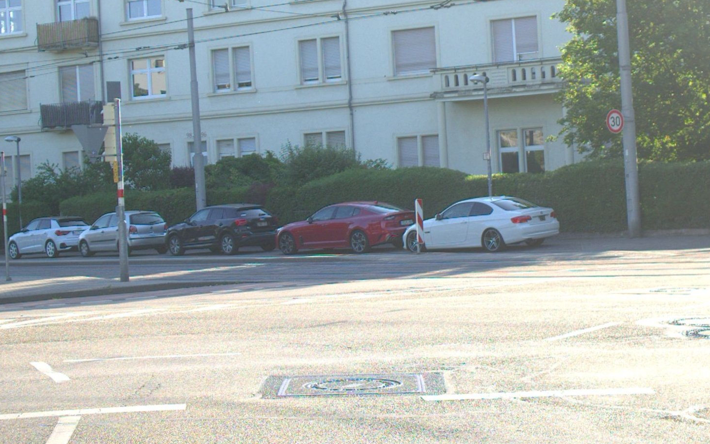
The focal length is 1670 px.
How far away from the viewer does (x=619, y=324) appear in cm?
1594

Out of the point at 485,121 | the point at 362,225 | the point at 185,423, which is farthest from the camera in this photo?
the point at 485,121

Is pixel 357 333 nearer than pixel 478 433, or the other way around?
pixel 478 433

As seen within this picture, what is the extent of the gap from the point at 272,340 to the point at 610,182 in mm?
29333

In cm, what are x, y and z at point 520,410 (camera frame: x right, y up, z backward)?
(104, -118, -1056)

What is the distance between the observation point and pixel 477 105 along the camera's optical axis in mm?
66869

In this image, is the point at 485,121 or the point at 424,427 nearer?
the point at 424,427

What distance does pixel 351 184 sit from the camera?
51375 millimetres

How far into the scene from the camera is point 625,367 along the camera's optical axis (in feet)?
41.6

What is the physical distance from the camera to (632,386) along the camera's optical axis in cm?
1158

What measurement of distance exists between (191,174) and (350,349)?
53756 millimetres

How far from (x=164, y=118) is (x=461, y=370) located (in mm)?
62528

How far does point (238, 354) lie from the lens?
47.2ft

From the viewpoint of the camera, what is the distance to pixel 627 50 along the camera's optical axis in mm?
49276

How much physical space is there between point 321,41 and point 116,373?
57860 mm

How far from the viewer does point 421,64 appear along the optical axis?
6823cm

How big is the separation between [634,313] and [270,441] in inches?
323

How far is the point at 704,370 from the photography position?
1254 centimetres

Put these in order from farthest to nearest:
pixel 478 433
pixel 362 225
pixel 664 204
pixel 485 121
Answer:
pixel 485 121, pixel 362 225, pixel 664 204, pixel 478 433

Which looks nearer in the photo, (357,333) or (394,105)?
(357,333)

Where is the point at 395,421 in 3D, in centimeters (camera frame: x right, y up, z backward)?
(24, -121, -1023)

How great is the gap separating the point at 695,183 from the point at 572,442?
33.3 metres

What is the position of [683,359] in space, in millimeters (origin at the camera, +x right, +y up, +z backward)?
(2548, -1057, -13031)
